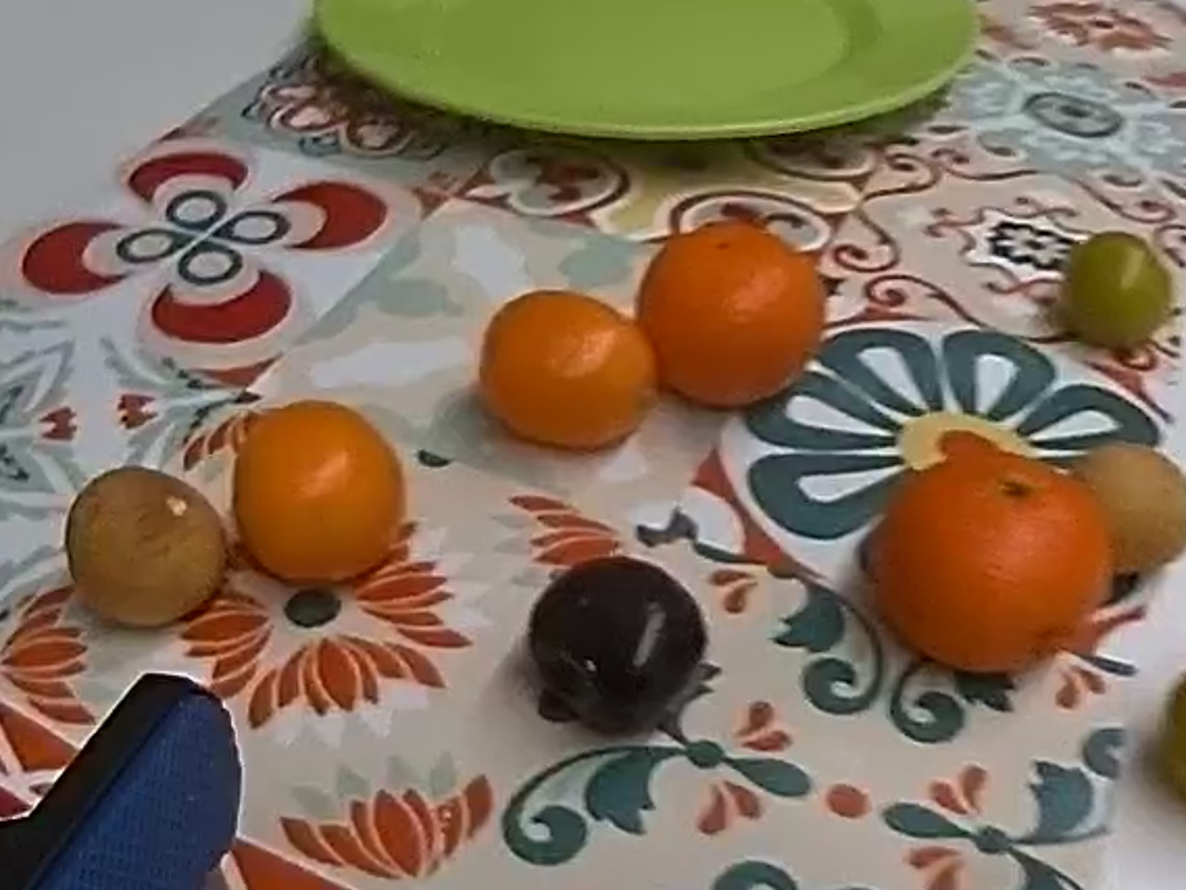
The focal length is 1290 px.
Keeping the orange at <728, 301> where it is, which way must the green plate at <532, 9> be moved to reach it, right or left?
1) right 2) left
1) right
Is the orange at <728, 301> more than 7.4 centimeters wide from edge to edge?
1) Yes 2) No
2) No
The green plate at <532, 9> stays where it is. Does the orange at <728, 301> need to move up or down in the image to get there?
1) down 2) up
2) up
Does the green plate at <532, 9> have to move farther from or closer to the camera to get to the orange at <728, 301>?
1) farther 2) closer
2) closer
